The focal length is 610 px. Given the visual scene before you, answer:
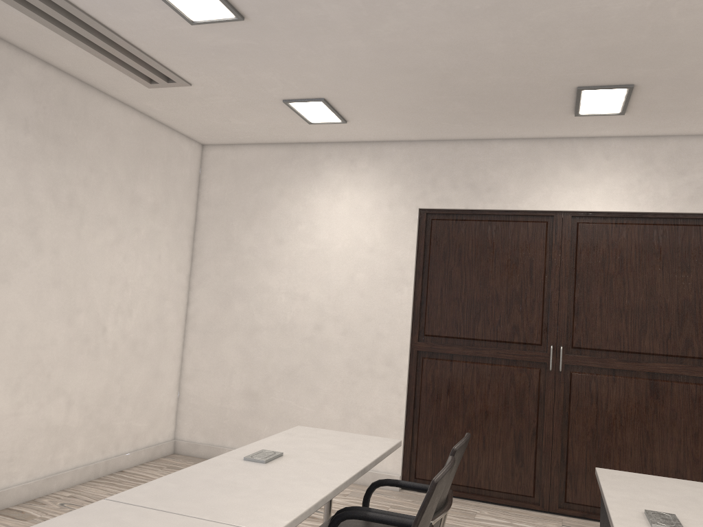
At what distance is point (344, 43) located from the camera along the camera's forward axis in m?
3.46

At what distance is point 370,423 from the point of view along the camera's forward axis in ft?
16.8

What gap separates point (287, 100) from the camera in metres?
4.46

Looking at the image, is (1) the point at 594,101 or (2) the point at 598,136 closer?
(1) the point at 594,101

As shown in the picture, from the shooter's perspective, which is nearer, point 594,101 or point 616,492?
point 616,492

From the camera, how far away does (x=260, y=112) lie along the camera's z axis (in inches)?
189

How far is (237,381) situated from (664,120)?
4.05 metres

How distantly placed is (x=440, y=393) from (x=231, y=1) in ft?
11.0

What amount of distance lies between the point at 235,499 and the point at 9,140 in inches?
119

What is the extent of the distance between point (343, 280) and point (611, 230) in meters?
2.20

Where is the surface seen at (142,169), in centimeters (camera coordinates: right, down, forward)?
(-174, -78, 507)

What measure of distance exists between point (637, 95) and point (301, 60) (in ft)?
7.04

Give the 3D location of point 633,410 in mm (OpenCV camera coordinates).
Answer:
(2105, 1098, 4547)

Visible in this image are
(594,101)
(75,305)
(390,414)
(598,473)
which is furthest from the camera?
(390,414)

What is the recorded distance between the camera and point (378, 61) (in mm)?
3664

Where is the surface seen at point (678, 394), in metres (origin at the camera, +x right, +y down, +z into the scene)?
(2.40, 0.96, 4.46)

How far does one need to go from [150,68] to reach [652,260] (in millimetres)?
3882

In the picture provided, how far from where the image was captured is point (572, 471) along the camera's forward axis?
463cm

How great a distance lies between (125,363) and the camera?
16.4ft

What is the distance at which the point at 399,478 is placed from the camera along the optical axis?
16.3ft

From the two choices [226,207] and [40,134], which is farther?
[226,207]

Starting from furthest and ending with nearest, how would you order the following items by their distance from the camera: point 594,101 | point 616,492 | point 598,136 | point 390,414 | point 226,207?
point 226,207 > point 390,414 > point 598,136 > point 594,101 > point 616,492

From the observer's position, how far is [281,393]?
17.7 feet
